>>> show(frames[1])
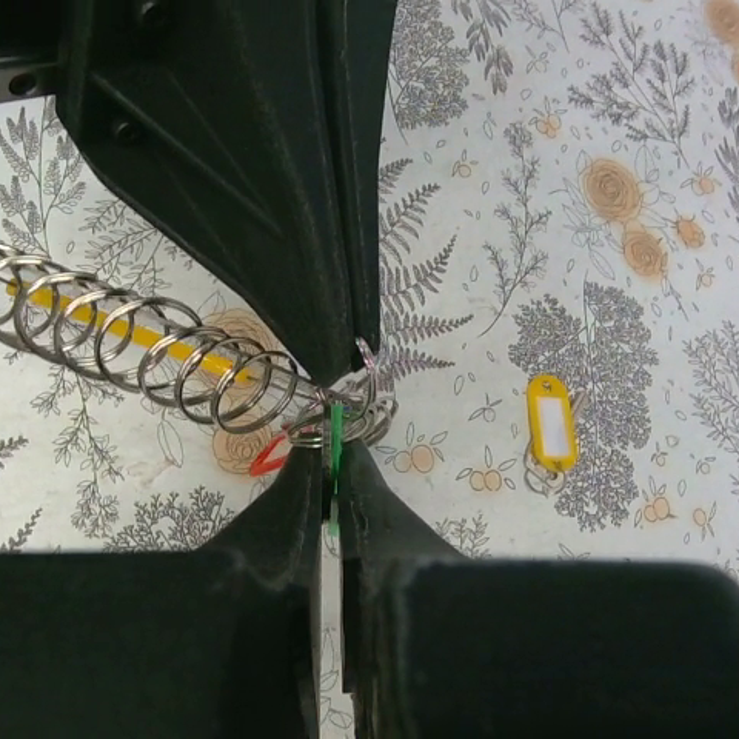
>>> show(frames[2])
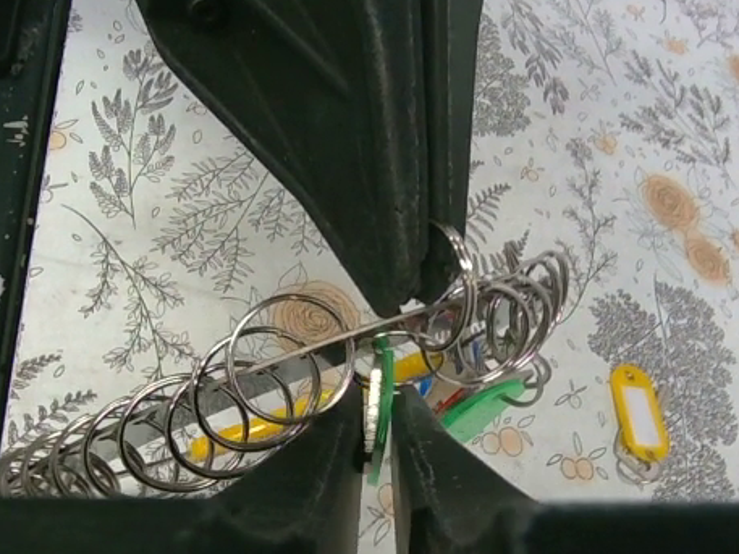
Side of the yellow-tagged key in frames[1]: right.
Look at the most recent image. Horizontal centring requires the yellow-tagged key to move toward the left.
